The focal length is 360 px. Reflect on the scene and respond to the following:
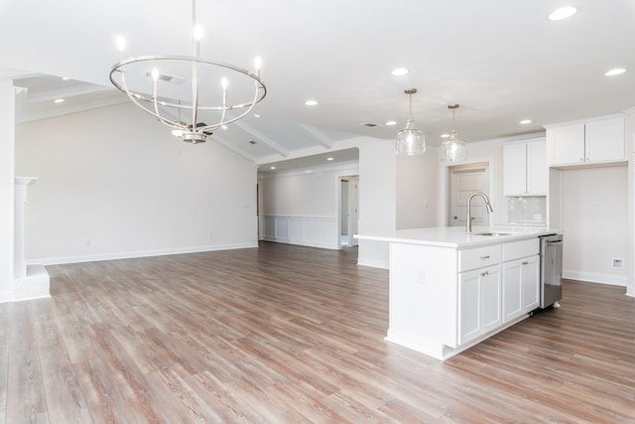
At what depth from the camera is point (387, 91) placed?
3.81m

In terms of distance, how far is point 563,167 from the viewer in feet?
18.0

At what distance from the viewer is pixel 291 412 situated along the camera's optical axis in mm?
2045

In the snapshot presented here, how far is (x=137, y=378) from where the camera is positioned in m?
2.44

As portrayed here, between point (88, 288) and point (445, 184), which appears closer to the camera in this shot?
point (88, 288)

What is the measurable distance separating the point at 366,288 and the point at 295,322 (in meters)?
1.76

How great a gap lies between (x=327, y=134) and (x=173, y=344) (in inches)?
205

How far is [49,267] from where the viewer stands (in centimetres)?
677

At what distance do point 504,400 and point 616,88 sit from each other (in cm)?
355

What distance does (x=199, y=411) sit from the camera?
205cm

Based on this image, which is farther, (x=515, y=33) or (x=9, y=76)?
(x=9, y=76)

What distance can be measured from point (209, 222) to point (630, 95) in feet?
27.8

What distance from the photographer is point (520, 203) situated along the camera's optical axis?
624 cm

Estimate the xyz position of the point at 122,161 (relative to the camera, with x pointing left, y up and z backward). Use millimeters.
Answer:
(4360, 1132, -7984)

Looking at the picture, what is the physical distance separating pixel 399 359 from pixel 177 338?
1.95 meters

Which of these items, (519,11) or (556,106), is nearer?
(519,11)

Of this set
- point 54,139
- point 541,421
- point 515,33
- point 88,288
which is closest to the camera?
point 541,421

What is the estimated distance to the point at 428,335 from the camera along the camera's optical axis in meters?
2.92

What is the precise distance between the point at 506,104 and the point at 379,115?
153 cm

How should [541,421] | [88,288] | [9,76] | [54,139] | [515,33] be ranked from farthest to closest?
1. [54,139]
2. [88,288]
3. [9,76]
4. [515,33]
5. [541,421]

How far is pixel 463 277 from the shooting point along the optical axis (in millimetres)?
2777

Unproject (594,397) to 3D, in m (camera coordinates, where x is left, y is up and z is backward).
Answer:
(-1.71, -1.14, -2.20)

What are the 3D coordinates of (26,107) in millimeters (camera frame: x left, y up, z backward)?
(5034, 1801, -6172)
